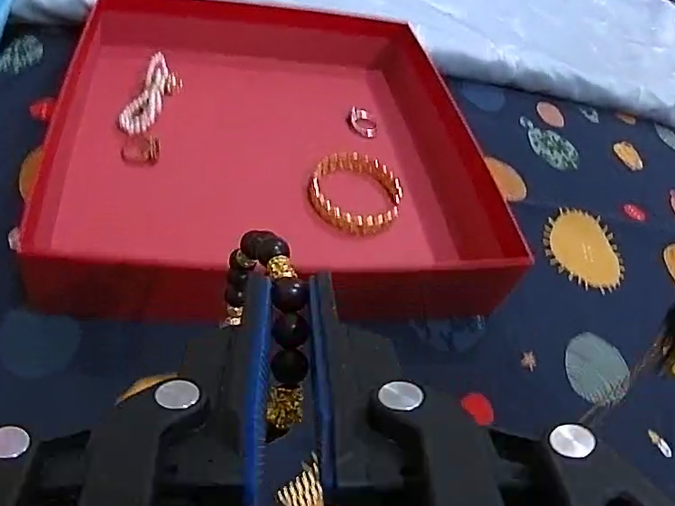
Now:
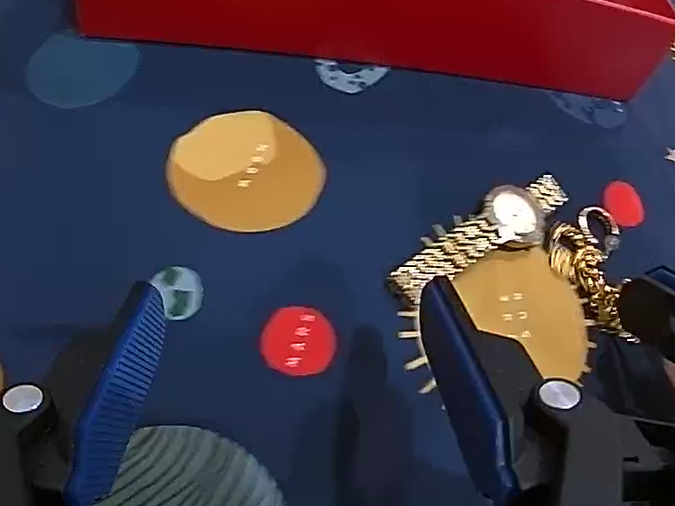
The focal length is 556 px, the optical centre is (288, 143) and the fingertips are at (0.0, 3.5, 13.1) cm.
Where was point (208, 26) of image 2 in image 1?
[132, 310]
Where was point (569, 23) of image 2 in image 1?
[427, 279]
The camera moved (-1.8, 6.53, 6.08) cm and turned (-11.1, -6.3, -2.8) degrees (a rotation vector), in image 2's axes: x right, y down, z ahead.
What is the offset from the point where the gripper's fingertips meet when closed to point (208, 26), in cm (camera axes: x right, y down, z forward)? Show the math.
Match in image 1: (132, 310)
Lens distortion: too large to triangulate
Estimated depth: about 19.1 cm
Right of the camera = (x - centre x) * depth / focal length = (208 - 288) * 19.1 / 556 = -2.7 cm
Down from the camera = (y - centre y) * depth / focal length = (26 - 143) * 19.1 / 556 = -4.0 cm
Offset = (right, down, depth) - fingertips = (-2.7, -4.0, 19.1) - (0.0, 3.5, 13.1) = (-2.7, -7.5, 6.0) cm
Between the fingers? no
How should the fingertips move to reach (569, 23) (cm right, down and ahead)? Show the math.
Match in image 1: (427, 279)
Lens distortion: too large to triangulate
Estimated depth: about 18.5 cm
Right of the camera: about 10.5 cm
Down from the camera: about -4.5 cm
Offset = (right, down, depth) - fingertips = (10.5, -4.5, 18.5) - (0.0, 3.5, 13.1) = (10.5, -8.0, 5.4) cm
Between the fingers? no
